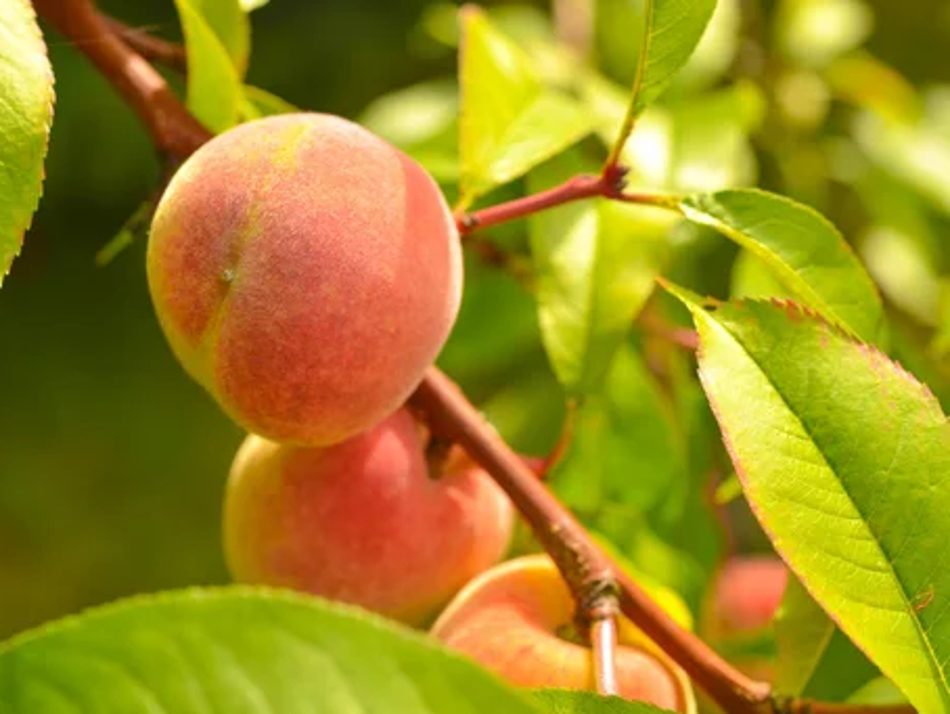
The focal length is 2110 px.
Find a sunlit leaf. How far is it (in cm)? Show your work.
Position in the image: (591, 275)
Opposite edges: (578, 160), (582, 392)
Span in the image = sqrt((582 - 578)^2 + (392 - 160)^2) = 232 px
True span ≈ 5.5 cm
Distance from the camera = focal length * true span / span in the image = 2110 * 5.5 / 232 = 50.0 cm
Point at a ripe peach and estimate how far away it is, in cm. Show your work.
Position in the image: (304, 277)
Opposite edges: (258, 122), (354, 432)
Span in the image = sqrt((354 - 258)^2 + (432 - 122)^2) = 325 px
True span ≈ 6.1 cm
Distance from the camera = focal length * true span / span in the image = 2110 * 6.1 / 325 = 39.6 cm
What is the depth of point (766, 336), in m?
0.39
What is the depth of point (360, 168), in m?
0.41
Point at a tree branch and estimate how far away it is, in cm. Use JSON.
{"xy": [450, 403], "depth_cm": 44.6}
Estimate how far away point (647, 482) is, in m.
0.53
